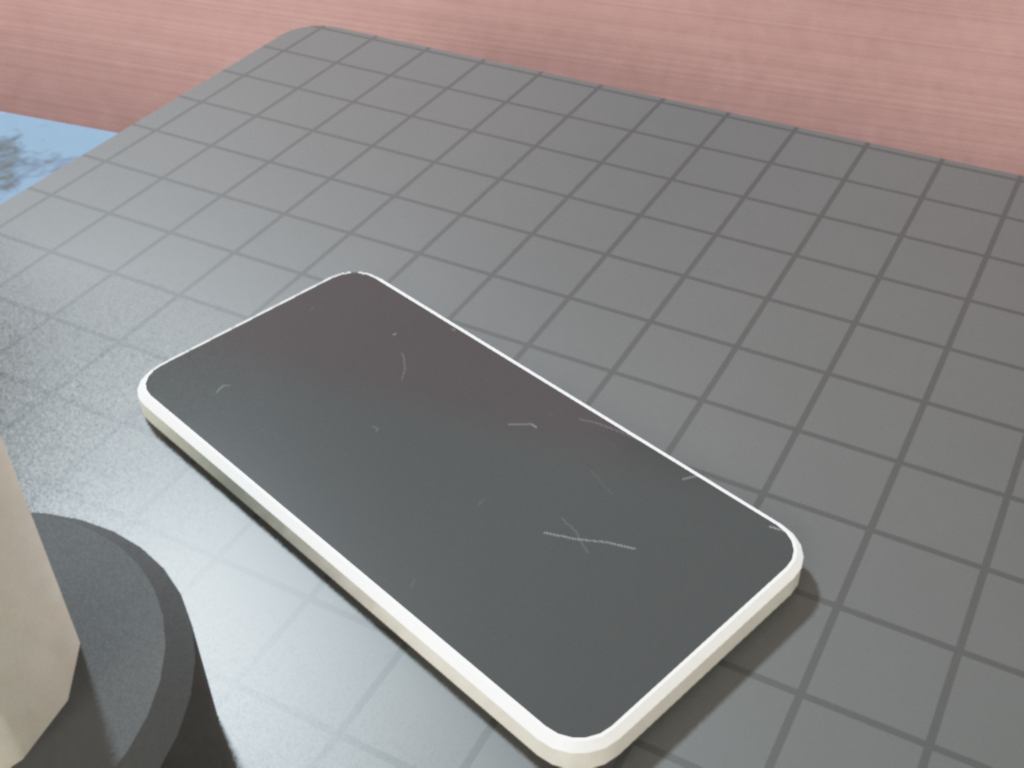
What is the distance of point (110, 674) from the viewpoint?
7.42 inches

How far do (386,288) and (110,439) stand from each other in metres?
0.08

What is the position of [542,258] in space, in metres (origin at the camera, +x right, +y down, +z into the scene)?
(0.009, -0.036, 0.342)

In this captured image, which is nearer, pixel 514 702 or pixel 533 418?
pixel 514 702

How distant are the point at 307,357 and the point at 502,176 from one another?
11.3cm

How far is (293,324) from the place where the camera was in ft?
1.00

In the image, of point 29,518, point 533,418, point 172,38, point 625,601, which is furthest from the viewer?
point 172,38

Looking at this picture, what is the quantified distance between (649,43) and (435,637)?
0.43 m

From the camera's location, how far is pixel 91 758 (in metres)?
0.18

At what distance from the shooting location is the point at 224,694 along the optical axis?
0.23 m

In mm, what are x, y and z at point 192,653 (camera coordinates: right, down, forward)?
(-52, 44, 196)

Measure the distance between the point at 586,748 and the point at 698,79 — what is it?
0.44 metres

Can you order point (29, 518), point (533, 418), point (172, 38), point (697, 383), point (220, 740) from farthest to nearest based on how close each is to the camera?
point (172, 38) > point (697, 383) > point (533, 418) > point (220, 740) > point (29, 518)

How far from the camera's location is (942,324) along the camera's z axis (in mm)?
315

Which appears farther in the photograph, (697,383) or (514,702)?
(697,383)

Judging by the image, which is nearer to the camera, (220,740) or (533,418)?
(220,740)

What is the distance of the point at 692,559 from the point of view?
0.24 metres

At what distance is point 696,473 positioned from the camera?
261mm

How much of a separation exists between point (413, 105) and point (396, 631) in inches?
9.18

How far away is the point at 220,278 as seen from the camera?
336 millimetres

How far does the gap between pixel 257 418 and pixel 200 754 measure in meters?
0.10

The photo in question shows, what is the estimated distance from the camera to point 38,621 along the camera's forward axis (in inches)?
6.86

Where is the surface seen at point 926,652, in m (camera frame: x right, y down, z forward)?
(0.080, 0.052, 0.233)
